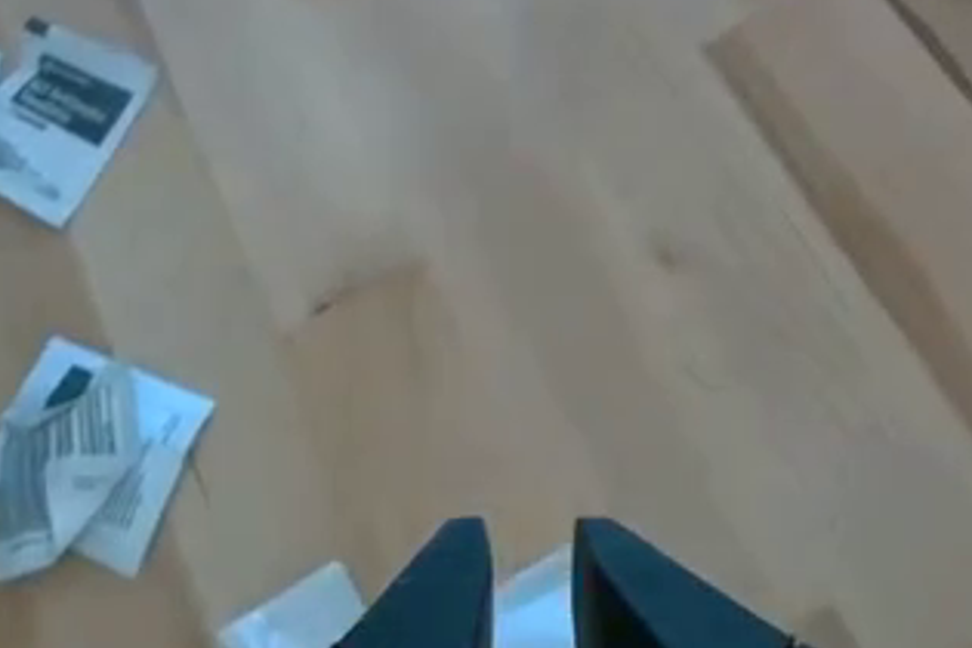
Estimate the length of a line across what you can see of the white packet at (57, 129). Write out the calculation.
Real size ≈ 5.8 cm
Endpoints: (22, 209), (98, 40)
Size in the image = √((98 − 22)² + (209 − 40)²) = 185 px
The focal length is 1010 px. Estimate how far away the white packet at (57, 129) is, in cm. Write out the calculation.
Distance from the camera = focal length × real size ÷ size in the image = 1010 × 5.8 ÷ 185 = 31.7 cm
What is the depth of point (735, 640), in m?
0.076
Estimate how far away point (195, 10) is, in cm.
30.7
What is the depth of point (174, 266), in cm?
28.3
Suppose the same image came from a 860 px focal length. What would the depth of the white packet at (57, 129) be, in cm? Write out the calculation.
Distance from the camera = focal length × real size ÷ size in the image = 860 × 5.8 ÷ 185 = 27.0 cm
